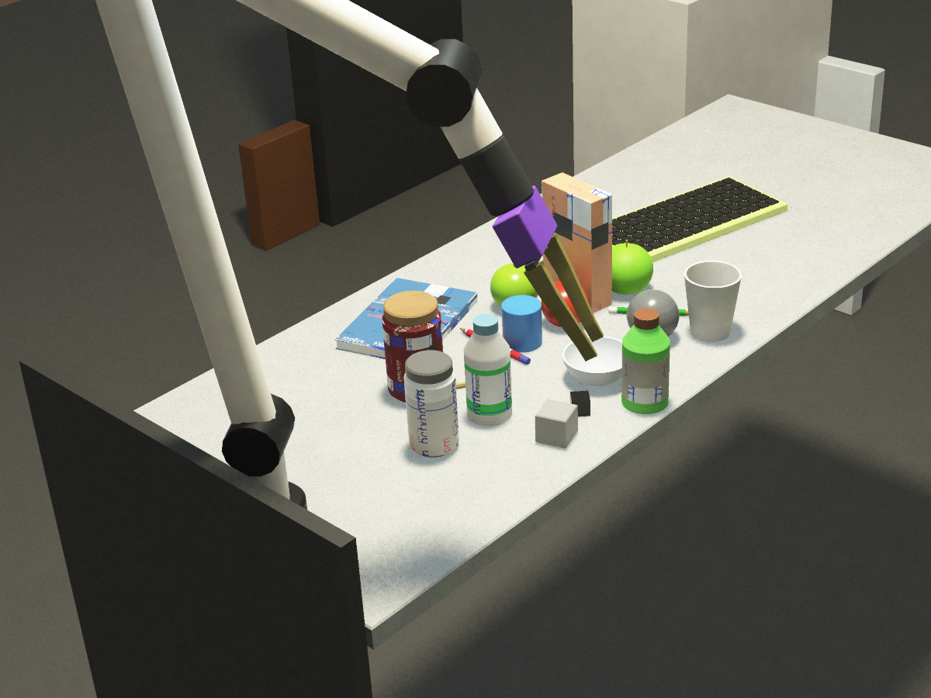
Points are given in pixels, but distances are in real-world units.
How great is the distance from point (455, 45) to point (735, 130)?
1.22m

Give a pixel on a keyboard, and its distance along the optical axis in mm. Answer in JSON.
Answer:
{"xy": [694, 217], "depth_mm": 2276}

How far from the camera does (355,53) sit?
141.9 centimetres

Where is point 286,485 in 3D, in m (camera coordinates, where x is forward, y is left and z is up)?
(1.673, 0.196, -0.150)

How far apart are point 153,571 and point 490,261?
28.24 inches

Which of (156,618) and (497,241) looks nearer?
(156,618)

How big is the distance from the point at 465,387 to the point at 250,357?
355 mm

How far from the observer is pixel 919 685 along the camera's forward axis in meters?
2.69

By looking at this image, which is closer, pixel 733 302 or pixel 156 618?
pixel 156 618

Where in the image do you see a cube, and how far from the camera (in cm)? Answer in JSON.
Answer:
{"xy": [581, 402], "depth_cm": 185.3}

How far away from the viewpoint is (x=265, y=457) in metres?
1.62

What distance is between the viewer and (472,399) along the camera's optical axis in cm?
184.5

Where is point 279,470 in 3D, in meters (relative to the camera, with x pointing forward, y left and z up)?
(1.652, 0.201, -0.132)

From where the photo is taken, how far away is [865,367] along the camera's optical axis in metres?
3.59

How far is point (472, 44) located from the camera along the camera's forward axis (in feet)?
18.38

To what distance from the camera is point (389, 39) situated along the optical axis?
1419 millimetres

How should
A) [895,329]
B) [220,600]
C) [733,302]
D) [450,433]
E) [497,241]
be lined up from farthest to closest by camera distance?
[895,329], [497,241], [733,302], [450,433], [220,600]

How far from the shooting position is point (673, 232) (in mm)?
2238

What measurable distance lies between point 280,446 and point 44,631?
150.7 centimetres
